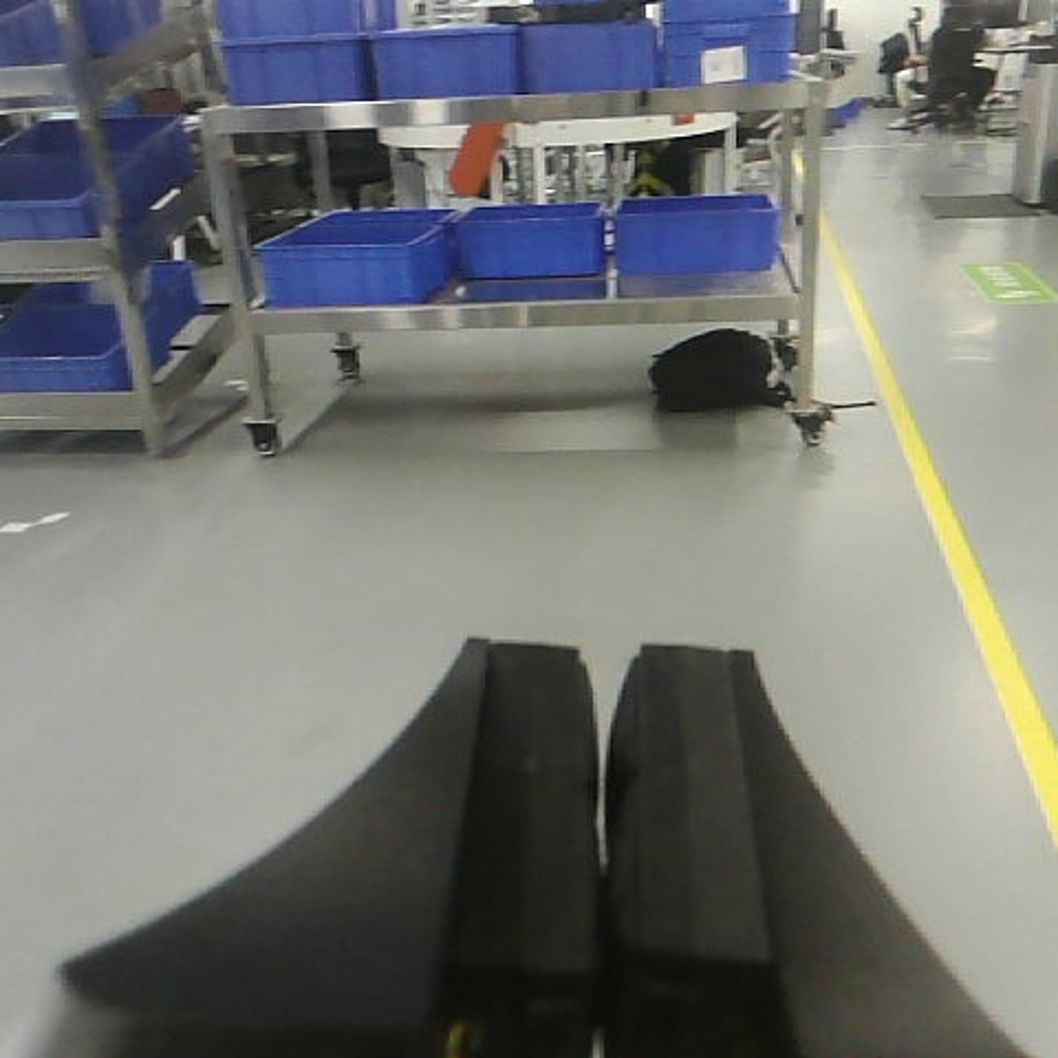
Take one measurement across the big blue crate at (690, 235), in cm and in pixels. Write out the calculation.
True span ≈ 43.0 cm
Edge pixels: (615, 238), (778, 232)
Apparent span = √((778 − 615)² + (238 − 232)²) = 163 px
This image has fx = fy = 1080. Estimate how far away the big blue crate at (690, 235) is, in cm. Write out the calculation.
Distance = focal length × true span ÷ apparent span = 1080 × 43.0 ÷ 163 = 284.9 cm
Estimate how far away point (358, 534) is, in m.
2.336
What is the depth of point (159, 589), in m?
2.152
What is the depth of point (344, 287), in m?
2.707
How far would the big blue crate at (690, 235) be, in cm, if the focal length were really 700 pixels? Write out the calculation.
Distance = focal length × true span ÷ apparent span = 700 × 43.0 ÷ 163 = 184.7 cm
